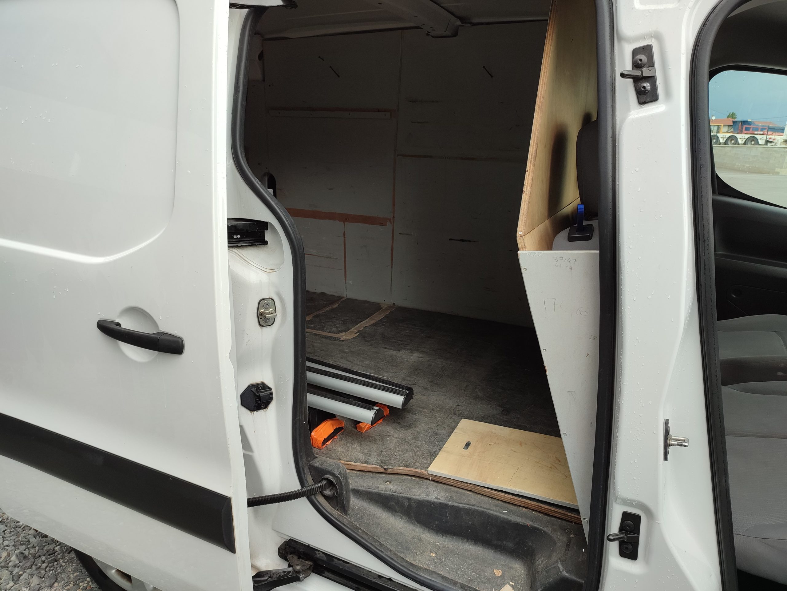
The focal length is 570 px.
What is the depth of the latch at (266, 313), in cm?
123.1
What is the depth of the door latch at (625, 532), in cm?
91.0
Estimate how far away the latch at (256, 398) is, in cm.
127.5
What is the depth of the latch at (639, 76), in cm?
85.0
